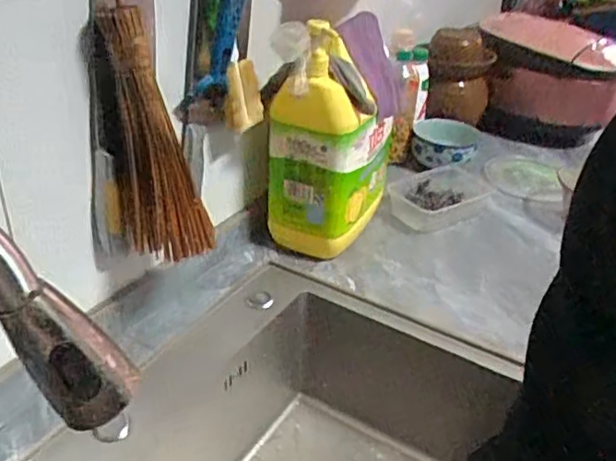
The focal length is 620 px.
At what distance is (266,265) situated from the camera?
0.881 meters

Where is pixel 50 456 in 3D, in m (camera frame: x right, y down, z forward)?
(-0.252, 0.221, 0.603)

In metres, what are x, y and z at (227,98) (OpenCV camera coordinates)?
(-0.099, -0.163, 0.759)

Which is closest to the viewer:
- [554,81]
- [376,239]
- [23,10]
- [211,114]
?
[23,10]

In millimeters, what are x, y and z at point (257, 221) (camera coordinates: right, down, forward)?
(-76, -13, 931)

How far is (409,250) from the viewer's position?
933 millimetres

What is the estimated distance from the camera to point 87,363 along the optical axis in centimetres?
36.0

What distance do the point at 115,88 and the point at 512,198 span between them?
2.353 ft

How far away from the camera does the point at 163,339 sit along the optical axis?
0.758 meters

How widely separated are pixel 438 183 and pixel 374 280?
0.790ft

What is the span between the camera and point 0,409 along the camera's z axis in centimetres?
60.9

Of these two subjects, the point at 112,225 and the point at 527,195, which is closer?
the point at 112,225

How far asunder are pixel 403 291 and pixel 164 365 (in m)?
0.329

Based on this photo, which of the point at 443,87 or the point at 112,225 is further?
the point at 443,87

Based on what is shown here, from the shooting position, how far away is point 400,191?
3.346ft

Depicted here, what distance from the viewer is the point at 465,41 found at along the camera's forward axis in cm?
118.2

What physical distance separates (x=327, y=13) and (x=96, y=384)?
0.762 metres

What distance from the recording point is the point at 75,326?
1.181 ft

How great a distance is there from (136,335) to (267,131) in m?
0.319

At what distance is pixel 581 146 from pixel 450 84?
294 millimetres

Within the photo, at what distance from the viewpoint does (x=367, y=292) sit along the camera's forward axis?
33.08 inches

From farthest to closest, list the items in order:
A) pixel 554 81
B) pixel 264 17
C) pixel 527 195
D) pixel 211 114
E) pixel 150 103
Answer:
pixel 554 81 > pixel 527 195 > pixel 264 17 > pixel 211 114 > pixel 150 103

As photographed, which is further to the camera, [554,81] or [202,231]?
[554,81]
